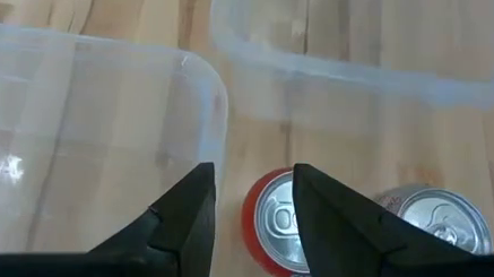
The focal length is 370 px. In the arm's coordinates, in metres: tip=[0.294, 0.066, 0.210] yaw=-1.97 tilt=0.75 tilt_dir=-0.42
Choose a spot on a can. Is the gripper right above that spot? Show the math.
Can: pixel (270, 234)
Going straight down, the gripper lands at: (237, 223)
Error right in the picture ≈ 0.016 m
Error up in the picture ≈ -0.008 m
Picture right, in the arm's axes = (cos(yaw), sin(yaw)) = (cos(-1.97), sin(-1.97)) = (-0.389, -0.921)
Picture up, in the arm's axes = (-sin(yaw), cos(yaw)) = (0.921, -0.389)
Move = error right * picture right + error up * picture up = 0.016 * (-0.389, -0.921) + (-0.008) * (0.921, -0.389) = (-0.014, -0.012) m
Goal = tip + move = (0.294, 0.066) + (-0.014, -0.012) = (0.280, 0.054) m
Distance to move = sqrt((-0.014)^2 + (-0.012)^2) = 0.018 m
Lined up (within 0.02 m)? 0.018 < 0.02, so yes
